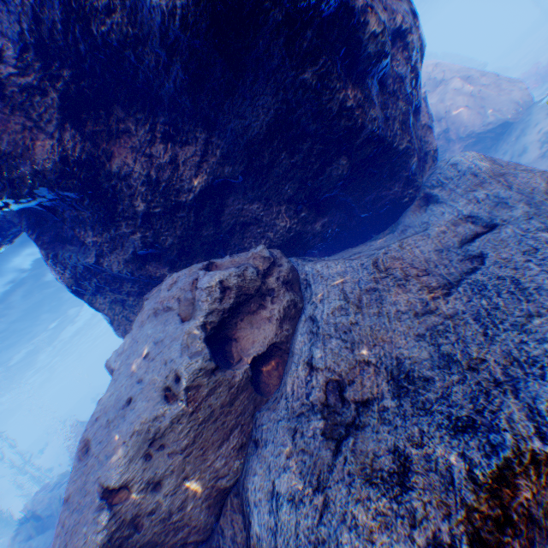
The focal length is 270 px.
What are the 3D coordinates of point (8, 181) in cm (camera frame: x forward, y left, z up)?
(286, 278, 97)

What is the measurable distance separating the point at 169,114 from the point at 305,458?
387 centimetres

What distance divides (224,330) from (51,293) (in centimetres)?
2355

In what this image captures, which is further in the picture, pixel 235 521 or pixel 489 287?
pixel 235 521

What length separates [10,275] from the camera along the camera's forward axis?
1481 cm

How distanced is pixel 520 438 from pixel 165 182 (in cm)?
399

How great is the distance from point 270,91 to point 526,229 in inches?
119

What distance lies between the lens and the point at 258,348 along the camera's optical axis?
3572mm

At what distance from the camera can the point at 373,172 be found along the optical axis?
4.32 metres

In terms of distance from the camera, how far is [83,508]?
2662 mm

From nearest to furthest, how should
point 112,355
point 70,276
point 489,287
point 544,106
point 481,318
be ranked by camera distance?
point 481,318 → point 489,287 → point 112,355 → point 70,276 → point 544,106

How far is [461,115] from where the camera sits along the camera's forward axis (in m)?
10.5

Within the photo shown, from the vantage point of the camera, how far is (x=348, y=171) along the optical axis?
4.03 m

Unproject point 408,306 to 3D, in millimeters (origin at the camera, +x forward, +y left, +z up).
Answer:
(2875, -1415, -337)

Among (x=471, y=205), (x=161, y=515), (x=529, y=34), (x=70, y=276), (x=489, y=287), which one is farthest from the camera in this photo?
(x=529, y=34)

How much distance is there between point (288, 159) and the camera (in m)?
3.72

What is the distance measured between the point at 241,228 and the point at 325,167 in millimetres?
1607

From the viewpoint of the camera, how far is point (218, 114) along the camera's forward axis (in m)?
3.18

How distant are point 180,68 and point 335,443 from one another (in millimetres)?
3786

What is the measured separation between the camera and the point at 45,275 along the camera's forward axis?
17.8 meters

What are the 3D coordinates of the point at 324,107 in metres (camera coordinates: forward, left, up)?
(3.16, -0.59, 1.92)

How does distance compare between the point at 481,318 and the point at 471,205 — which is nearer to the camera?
the point at 481,318

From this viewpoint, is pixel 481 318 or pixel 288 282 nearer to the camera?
pixel 481 318
